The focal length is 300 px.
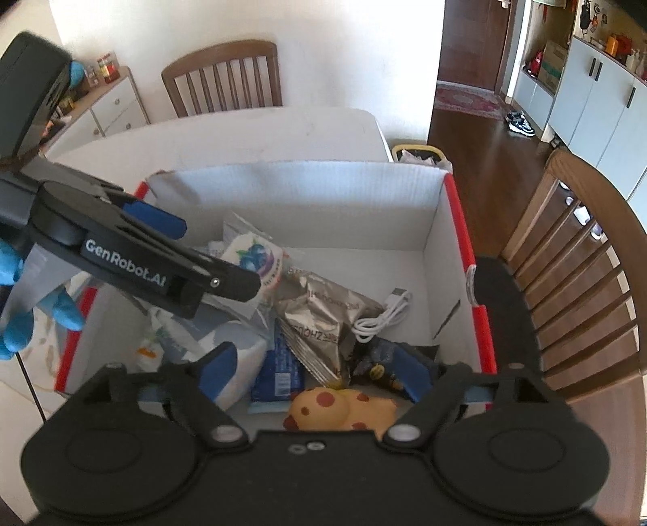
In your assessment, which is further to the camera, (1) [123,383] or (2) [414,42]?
(2) [414,42]

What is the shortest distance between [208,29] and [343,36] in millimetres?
516

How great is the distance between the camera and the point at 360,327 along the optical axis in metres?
0.225

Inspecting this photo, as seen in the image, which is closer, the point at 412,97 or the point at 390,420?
the point at 390,420

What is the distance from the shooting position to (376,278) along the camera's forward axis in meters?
0.292

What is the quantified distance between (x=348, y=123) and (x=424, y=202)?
0.952ft

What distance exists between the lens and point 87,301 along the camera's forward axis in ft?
0.587

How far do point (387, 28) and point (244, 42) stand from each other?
519mm

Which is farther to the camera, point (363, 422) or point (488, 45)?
point (488, 45)

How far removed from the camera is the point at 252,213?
280 millimetres

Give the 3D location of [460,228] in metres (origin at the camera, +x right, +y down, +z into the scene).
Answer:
(0.099, -0.033, 0.189)

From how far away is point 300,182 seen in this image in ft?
0.807

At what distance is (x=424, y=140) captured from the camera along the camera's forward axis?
46.88 inches

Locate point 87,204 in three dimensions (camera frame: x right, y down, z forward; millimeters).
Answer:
(-93, -29, 92)

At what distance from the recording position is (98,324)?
0.611 ft

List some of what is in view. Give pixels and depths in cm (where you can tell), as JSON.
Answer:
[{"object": "white USB cable", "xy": [390, 315]}, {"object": "crumpled gold snack bag", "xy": [323, 319], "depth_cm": 22.0}]

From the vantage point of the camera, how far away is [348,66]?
947mm

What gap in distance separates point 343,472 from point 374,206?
0.240 m
